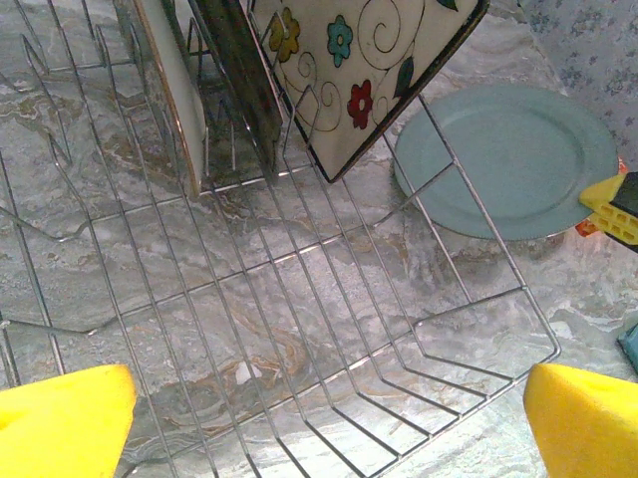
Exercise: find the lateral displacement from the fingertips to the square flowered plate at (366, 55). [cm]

It's 2.8 cm right.

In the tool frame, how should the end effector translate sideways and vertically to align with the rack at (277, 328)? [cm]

Move 4.6 cm left and 15.4 cm down.

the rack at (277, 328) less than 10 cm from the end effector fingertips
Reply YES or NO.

NO

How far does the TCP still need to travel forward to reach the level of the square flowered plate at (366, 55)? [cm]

Around 26.6 cm forward.

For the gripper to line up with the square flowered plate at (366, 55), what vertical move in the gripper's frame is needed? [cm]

It's 7.1 cm up.

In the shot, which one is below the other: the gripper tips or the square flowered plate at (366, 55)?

The gripper tips appear below the square flowered plate at (366, 55) in the shot.

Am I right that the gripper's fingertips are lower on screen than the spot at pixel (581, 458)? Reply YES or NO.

NO.

